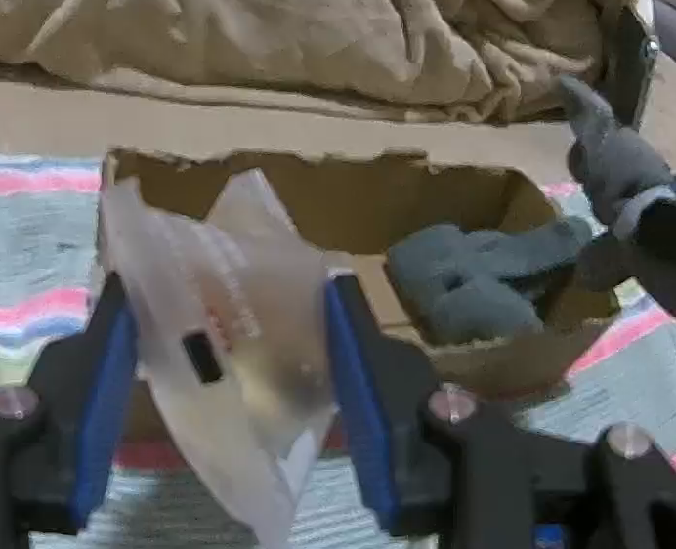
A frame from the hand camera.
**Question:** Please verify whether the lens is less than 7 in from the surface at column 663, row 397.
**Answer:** no

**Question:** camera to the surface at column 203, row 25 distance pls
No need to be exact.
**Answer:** about 18 in

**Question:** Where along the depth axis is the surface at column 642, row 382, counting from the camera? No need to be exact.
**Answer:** about 14 in

